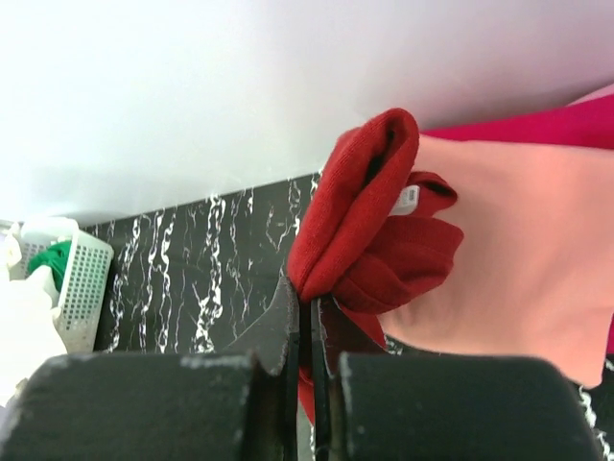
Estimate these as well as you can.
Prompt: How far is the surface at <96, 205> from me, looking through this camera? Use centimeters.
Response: About 73.9cm from the camera.

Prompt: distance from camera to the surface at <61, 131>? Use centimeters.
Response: Somewhere near 43.9cm.

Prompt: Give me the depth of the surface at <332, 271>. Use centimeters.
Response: 12.1cm.

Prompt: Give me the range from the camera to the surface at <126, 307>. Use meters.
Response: It's about 0.761m away.

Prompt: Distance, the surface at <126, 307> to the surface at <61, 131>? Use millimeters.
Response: approx 428mm

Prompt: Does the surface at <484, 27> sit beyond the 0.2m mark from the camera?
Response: Yes

